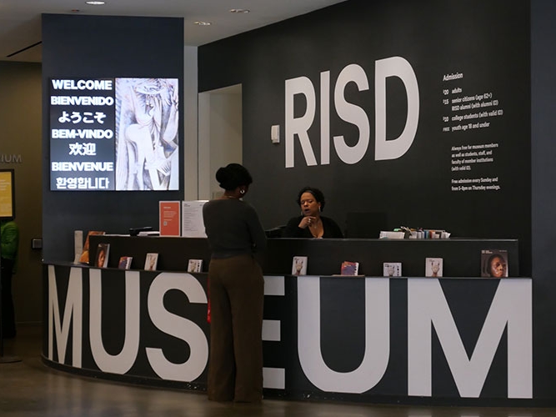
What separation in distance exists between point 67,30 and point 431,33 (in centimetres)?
350

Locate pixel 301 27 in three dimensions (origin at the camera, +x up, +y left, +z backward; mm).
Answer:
(1786, -231, -9547)

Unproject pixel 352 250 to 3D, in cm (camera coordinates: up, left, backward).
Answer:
(-29, -51, -668)

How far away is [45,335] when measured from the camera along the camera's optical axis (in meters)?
8.69

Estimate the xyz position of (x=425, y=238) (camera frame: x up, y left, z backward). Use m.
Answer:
(-0.21, -1.01, -6.63)

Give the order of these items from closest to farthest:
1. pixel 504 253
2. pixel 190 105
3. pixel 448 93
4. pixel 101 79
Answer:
1. pixel 504 253
2. pixel 448 93
3. pixel 101 79
4. pixel 190 105

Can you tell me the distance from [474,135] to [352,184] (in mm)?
1710

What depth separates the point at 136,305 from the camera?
291 inches

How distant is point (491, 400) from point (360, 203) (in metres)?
2.79

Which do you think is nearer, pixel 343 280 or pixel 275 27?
pixel 343 280

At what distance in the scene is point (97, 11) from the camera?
900cm

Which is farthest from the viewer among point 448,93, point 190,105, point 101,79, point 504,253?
point 190,105

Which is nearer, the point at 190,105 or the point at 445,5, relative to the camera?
the point at 445,5

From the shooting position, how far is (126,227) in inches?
365

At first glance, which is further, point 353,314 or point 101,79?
point 101,79

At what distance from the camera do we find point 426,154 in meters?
7.94

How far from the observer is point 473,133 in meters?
7.38

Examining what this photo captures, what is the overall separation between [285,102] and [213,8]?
4.17 ft

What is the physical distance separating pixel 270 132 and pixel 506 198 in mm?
3610

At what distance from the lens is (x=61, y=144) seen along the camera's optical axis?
29.7ft

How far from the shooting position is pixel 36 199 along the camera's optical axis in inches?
476

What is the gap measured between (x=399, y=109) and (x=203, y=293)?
8.17ft

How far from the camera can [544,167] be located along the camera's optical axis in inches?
260
